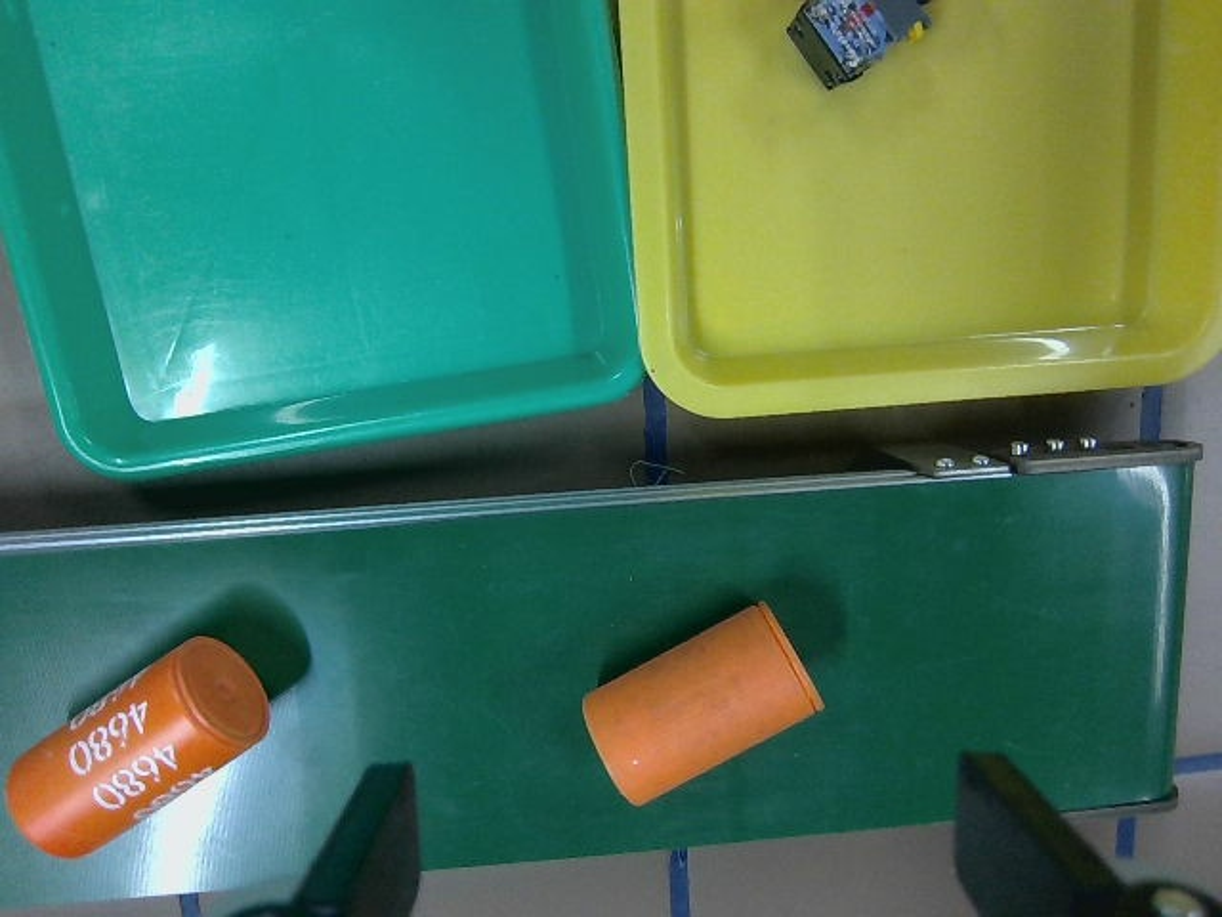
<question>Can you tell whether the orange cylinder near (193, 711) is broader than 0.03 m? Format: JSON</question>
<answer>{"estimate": true}</answer>
